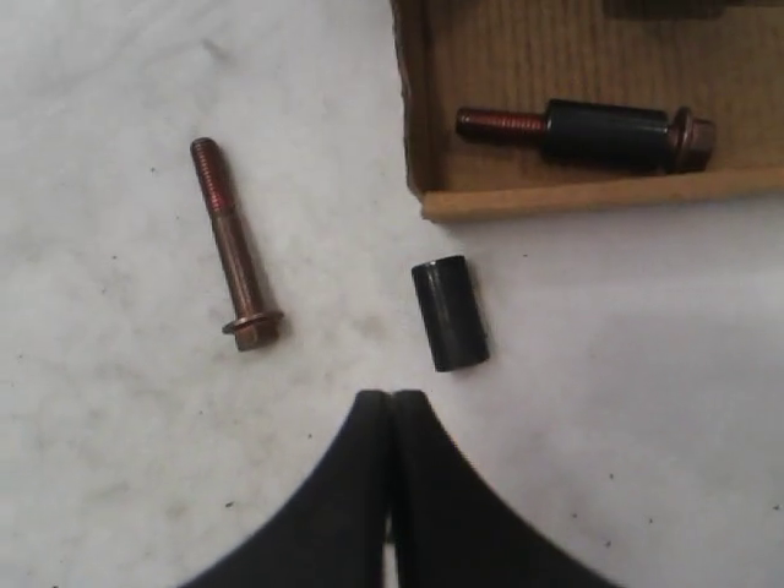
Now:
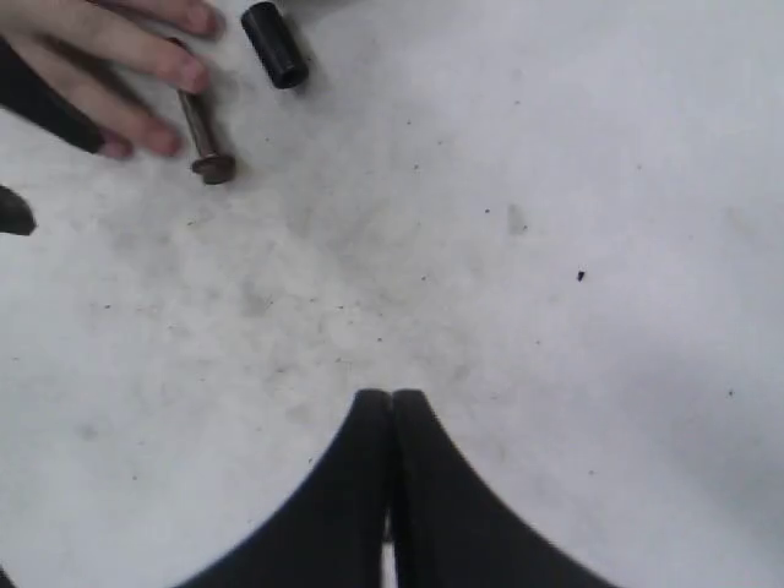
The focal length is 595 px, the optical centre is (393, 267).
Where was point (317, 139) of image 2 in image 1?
[473, 447]
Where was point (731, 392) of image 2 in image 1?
out of view
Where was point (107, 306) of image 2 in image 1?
[57, 571]
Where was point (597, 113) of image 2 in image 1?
out of view
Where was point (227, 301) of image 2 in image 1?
out of view
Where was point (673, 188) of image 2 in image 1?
out of view
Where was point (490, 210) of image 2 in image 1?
out of view
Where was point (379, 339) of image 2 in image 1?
out of view
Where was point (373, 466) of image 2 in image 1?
on the gripper
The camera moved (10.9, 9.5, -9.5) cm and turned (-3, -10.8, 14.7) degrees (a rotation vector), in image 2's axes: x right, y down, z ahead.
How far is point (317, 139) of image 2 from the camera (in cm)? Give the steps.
Same point in image 1: (473, 447)
Lens distortion: small
Corrected for the turn = (473, 447) rotated by (3, 10.8, -14.7) degrees = (630, 380)
Shift in x = 630 − 317 = 313 px
Pixels from centre = 630 − 393 = 237 px
Depth = (focal length × move right − pixels from centre × move ahead) / shift = (595 × 10.9 − 237 × (-9.5)) / 313 = (6485.5 − (-2251.5)) / 313 = 8737 / 313 = 27.9 cm
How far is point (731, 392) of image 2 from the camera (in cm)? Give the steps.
Same point in image 1: out of view, so can't triangulate
Estimated depth ≈ 23.1 cm
